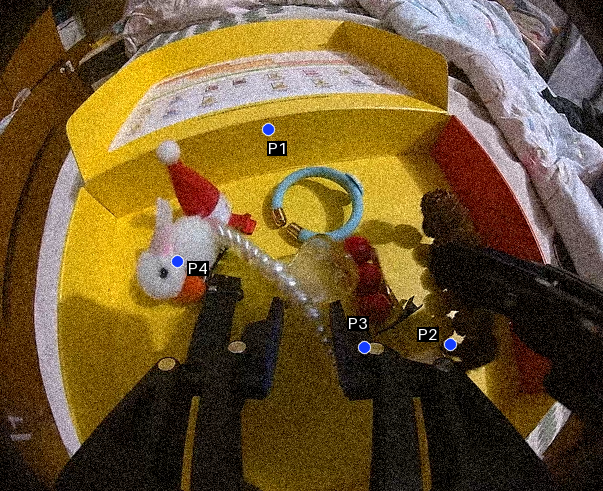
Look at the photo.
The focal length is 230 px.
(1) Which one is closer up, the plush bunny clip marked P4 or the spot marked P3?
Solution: The spot marked P3.
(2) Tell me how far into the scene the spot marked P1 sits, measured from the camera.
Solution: 14.5cm.
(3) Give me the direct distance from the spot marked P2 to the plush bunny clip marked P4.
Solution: 17.7cm.
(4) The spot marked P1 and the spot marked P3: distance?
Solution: 14.3cm.
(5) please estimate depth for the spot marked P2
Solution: 12.3cm.
